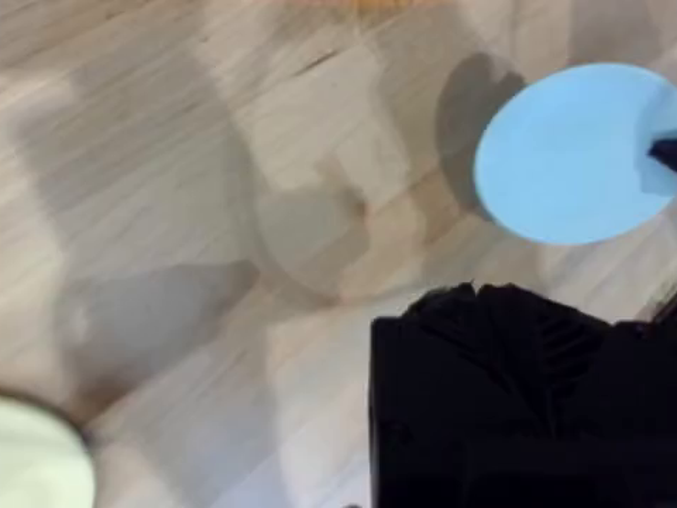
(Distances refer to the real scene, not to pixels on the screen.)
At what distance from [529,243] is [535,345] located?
248mm

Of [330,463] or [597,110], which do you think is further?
[330,463]

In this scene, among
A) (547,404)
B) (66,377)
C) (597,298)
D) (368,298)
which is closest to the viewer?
(547,404)

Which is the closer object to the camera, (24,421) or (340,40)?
(24,421)

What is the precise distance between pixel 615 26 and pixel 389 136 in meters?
0.218

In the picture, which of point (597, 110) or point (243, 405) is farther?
point (243, 405)

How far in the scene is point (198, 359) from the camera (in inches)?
10.95

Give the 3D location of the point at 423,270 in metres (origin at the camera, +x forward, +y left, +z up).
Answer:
(0.341, -0.057, -0.011)

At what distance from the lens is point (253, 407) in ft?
0.991

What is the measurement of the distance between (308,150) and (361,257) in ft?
0.244

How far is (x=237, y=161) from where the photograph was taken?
10.32 inches

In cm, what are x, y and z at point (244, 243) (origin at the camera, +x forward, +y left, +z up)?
(27.5, 5.0, 0.6)

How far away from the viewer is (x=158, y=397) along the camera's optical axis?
0.895ft

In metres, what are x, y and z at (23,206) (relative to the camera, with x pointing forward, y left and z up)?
(0.222, 0.133, 0.020)

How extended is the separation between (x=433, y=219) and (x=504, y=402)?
0.692ft

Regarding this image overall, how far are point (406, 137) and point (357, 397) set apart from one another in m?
0.170

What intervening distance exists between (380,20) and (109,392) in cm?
24.1

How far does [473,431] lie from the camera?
0.126m

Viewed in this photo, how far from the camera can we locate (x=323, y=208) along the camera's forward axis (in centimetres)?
29.3

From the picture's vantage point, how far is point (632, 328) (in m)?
0.161

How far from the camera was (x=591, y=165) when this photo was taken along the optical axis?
274 millimetres

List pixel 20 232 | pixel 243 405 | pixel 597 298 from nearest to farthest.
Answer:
1. pixel 20 232
2. pixel 243 405
3. pixel 597 298

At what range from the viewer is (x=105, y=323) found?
0.251 meters
